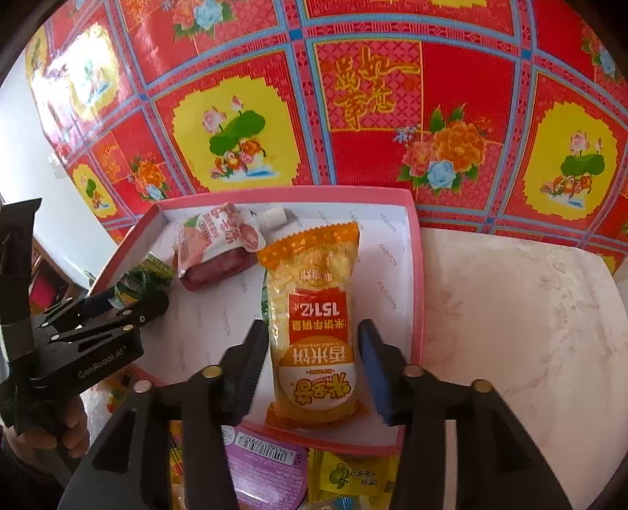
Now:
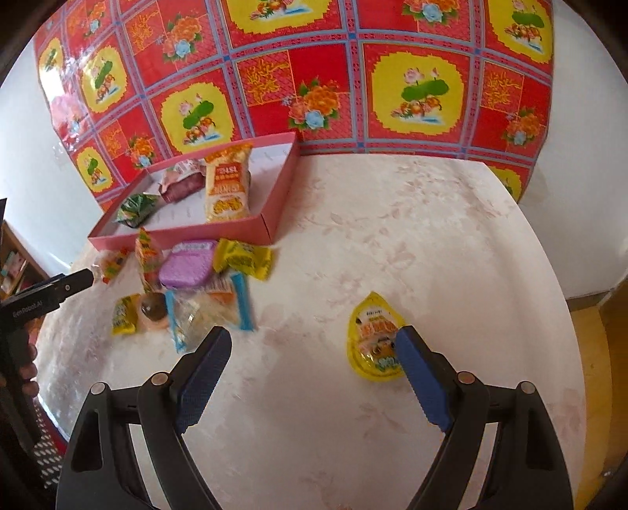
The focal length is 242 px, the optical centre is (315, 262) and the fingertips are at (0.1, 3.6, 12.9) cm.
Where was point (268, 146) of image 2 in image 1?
[358, 203]
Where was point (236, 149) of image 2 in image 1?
[326, 241]
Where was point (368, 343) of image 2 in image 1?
out of view
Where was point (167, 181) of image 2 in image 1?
[186, 254]
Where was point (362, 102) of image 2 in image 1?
[514, 163]
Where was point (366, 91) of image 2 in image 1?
[524, 148]
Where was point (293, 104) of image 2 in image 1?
[414, 142]
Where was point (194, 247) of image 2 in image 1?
[260, 451]
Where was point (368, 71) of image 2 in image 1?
[535, 119]
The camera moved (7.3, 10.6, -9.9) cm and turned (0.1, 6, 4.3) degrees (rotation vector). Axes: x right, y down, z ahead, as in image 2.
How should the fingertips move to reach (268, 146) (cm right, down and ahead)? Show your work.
In image 1: (358, 203)
Lens distortion: too large to triangulate
Depth by eye ≈ 29.0 cm
Right of the camera ≈ -6.2 cm
Down from the camera ≈ -15.5 cm
From the fingertips = (right, down, depth) - fingertips = (-6.2, -15.5, 29.0) - (0.1, 3.6, 12.9) = (-6.3, -19.1, 16.1) cm
Between the fingers? no
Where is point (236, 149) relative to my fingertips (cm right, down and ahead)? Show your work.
In image 1: (326, 241)
Lens distortion: too large to triangulate
Depth by eye ≈ 21.7 cm
Right of the camera ≈ -8.0 cm
Down from the camera ≈ -11.6 cm
From the fingertips = (right, down, depth) - fingertips = (-8.0, -11.6, 21.7) - (0.1, 3.6, 12.9) = (-8.1, -15.2, 8.8) cm
Between the fingers? no
